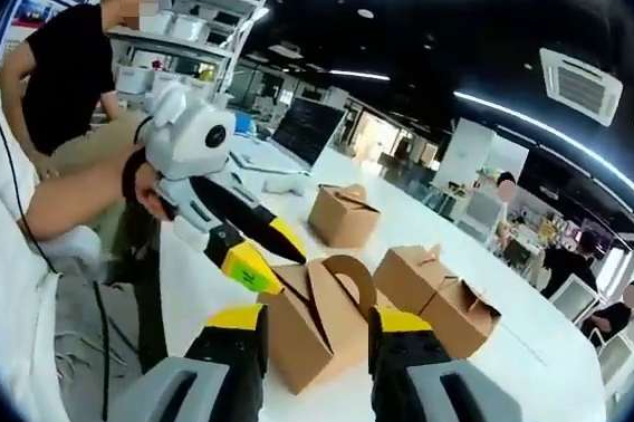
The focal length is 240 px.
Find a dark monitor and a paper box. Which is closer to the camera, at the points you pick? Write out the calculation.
Dark monitor: pixel (306, 130), depth ≈ 84.6 cm
Paper box: pixel (343, 219), depth ≈ 40.5 cm
Comparison: 40.5 < 84.6
Closer to the camera: paper box
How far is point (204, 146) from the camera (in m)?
0.18
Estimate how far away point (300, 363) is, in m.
0.15
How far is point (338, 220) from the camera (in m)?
0.41
